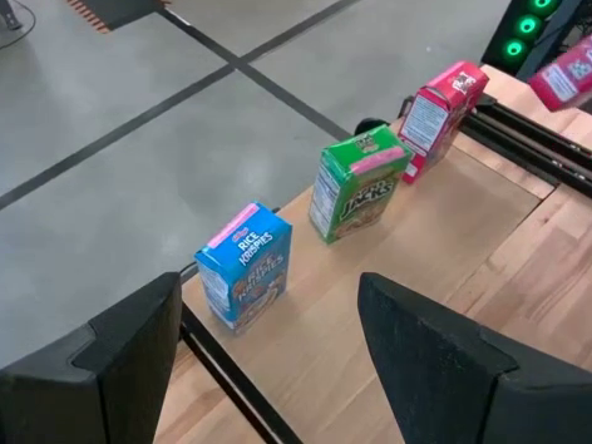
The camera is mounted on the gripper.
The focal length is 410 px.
1. which is closer to the gripper fingertips, the green cereal box near (363, 163) or the red box near (445, 99)?
green cereal box
2. To get to the blue box near (242, 260) in this view, which way must the red box near (445, 99) slide, left or right?
left
3. If the camera-carrying gripper advances 10cm, do the fingertips stop short of the point even with the blue box near (242, 260)? Write 1 for yes and 0 for no.
1
